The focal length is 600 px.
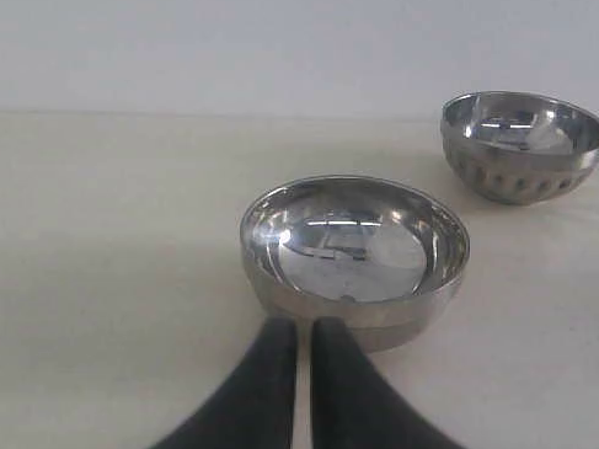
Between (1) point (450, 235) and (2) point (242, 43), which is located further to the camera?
(2) point (242, 43)

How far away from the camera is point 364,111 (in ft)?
2.245

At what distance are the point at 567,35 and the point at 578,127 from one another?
0.498 feet

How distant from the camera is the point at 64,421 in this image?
1.087ft

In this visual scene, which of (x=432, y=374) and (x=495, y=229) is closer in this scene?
(x=432, y=374)

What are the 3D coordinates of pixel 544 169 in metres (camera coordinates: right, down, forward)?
(0.193, -0.044, 0.475)

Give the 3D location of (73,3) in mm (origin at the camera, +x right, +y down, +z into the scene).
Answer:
(-226, -222, 614)

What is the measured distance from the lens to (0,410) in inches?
13.32

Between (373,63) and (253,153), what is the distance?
0.165 meters

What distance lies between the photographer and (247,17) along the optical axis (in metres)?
0.622

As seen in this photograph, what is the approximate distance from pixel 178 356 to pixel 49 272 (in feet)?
0.446

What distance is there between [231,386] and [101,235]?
426mm

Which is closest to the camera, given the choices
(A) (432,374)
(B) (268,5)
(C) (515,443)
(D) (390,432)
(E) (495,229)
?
(D) (390,432)

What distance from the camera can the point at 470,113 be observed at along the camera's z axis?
567mm

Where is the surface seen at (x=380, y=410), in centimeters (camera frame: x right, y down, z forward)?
(1.0, 2.3, 7.5)

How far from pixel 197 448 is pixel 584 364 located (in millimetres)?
360

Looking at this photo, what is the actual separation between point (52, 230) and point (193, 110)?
249 mm

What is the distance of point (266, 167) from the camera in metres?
0.586

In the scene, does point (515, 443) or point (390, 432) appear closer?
point (390, 432)

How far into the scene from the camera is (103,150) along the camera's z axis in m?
0.613

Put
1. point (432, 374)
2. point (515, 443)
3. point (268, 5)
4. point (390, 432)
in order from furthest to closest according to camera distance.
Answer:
1. point (268, 5)
2. point (432, 374)
3. point (515, 443)
4. point (390, 432)

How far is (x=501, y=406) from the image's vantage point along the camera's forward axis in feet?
1.121

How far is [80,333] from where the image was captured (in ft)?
1.275
